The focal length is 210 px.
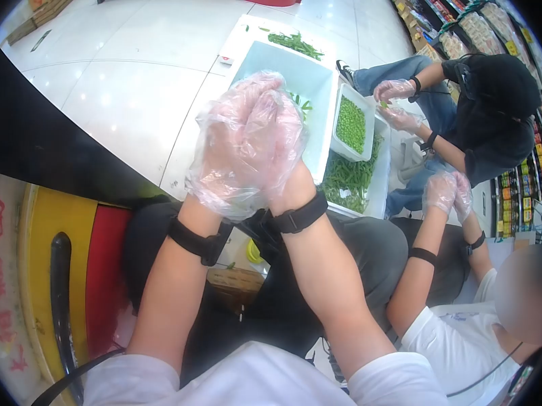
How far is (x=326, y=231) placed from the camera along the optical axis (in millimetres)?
234

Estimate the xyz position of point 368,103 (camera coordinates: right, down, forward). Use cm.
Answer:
(43.2, -43.8, 76.6)

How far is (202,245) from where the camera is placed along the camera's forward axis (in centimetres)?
21.2

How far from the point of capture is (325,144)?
2.005 feet

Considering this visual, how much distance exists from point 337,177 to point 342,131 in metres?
0.205

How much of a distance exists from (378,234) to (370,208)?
0.540 metres

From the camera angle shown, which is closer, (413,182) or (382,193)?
(413,182)

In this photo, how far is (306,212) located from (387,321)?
346mm

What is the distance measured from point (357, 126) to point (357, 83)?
13.16 inches

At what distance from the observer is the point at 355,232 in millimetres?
386

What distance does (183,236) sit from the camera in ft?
0.678

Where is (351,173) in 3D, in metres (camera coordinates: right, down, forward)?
(0.362, -0.131, 0.873)

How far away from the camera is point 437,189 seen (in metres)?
0.366

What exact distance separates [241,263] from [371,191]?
651 millimetres

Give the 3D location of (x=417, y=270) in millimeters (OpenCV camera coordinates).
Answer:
(289, 131, 319)

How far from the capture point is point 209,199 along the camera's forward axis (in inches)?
7.31

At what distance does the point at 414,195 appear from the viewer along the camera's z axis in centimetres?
65.1

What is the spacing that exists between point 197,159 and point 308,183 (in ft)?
0.384

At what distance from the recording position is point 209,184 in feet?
0.606
